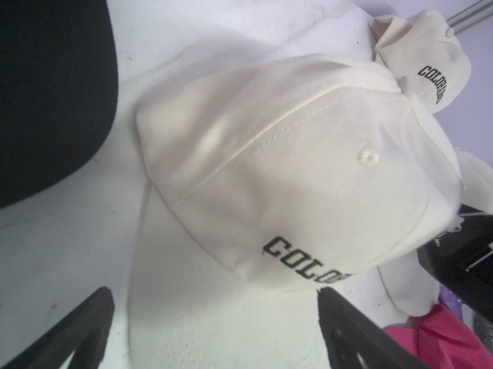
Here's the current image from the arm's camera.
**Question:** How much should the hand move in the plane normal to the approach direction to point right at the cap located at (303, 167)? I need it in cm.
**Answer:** right: 3.8 cm; up: 5.2 cm

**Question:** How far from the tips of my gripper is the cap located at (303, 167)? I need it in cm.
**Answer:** 6.8 cm

